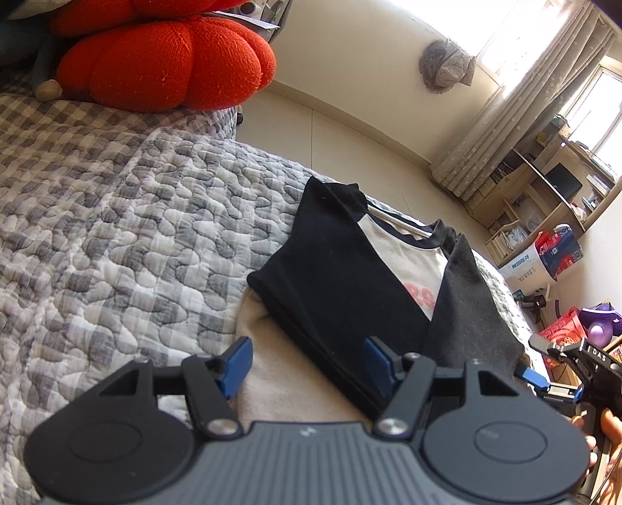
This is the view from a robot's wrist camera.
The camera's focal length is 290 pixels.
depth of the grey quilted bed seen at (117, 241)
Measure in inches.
Estimated at 6.5 in.

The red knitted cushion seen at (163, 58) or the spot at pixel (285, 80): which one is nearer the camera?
Looks like the red knitted cushion seen at (163, 58).

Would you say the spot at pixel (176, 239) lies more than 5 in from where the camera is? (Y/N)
Y

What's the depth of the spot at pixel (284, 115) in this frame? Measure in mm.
Estimated at 1549 mm.

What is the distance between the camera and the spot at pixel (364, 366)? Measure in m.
Somewhere near 0.181 m.

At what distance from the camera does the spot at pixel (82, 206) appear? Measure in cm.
Roughly 17.5 cm.

